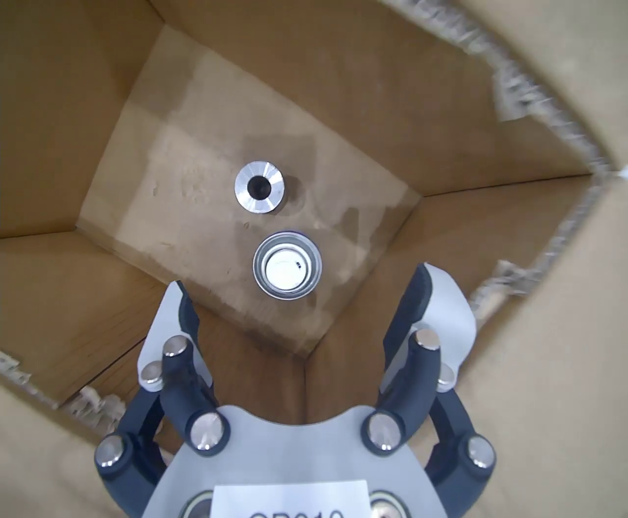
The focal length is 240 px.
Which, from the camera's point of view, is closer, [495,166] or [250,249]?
[495,166]

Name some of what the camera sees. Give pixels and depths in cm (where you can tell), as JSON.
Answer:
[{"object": "white cap", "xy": [288, 265]}, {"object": "box", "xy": [73, 122], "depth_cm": 17.9}]

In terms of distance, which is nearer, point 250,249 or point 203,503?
point 203,503

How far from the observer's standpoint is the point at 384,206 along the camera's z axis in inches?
9.23

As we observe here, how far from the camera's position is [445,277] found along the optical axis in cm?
9.1

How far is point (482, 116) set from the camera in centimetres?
9.9

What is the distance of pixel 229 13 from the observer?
0.463 feet

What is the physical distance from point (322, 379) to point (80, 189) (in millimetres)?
293

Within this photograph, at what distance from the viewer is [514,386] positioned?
102 mm

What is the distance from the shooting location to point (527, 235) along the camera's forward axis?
0.105 m

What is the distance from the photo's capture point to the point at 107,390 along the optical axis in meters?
0.132

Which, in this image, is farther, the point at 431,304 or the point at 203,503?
the point at 431,304

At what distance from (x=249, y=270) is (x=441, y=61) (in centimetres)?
21.7

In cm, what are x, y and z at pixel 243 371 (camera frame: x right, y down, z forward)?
(-5.3, 9.8, 20.6)

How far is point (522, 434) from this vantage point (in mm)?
104

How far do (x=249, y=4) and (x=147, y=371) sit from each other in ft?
0.616

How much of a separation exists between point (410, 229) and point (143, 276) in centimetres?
26.8

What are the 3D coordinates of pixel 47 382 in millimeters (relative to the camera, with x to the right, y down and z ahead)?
(-134, 65, 116)
